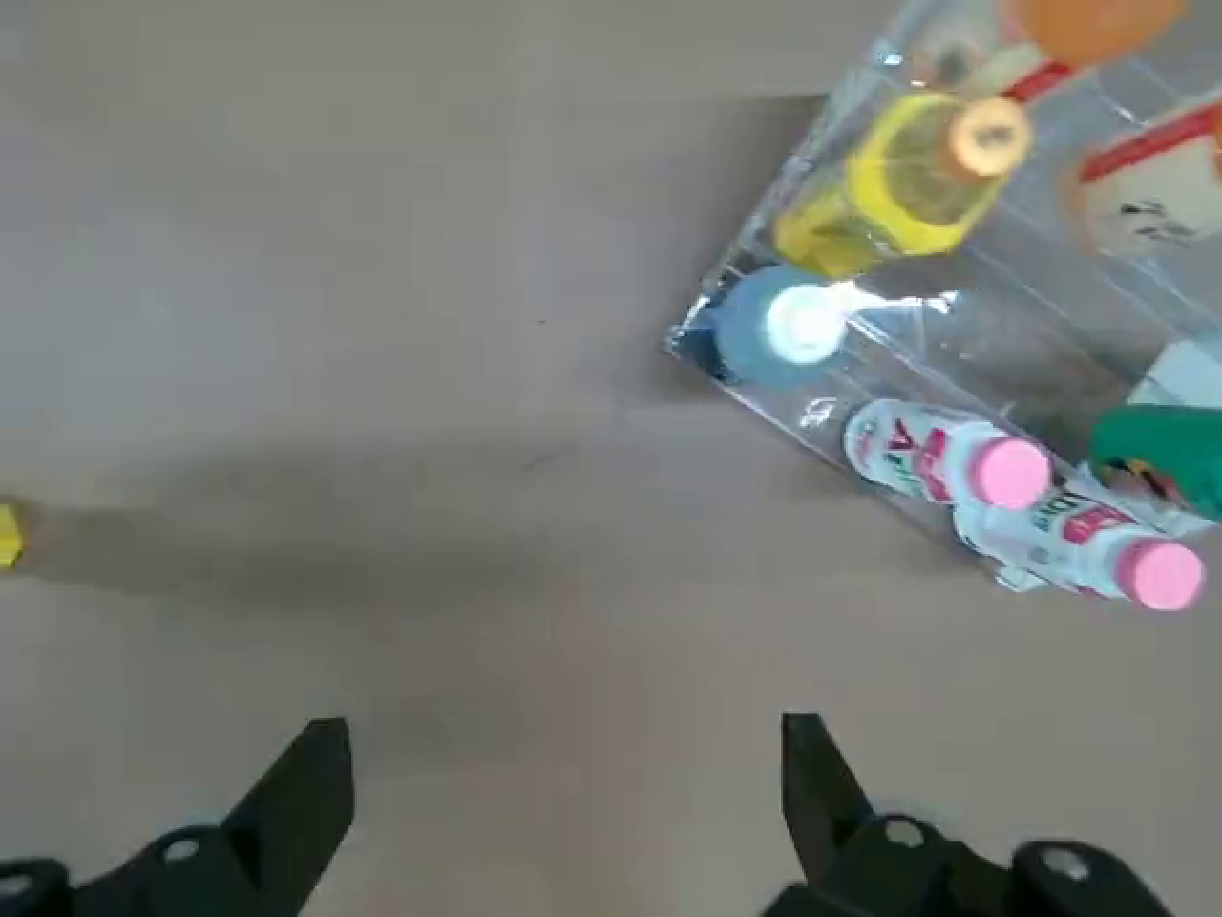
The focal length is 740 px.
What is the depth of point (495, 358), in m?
0.584
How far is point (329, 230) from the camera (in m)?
0.571
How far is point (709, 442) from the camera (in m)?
0.595
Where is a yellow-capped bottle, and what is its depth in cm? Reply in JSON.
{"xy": [930, 167], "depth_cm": 29.0}
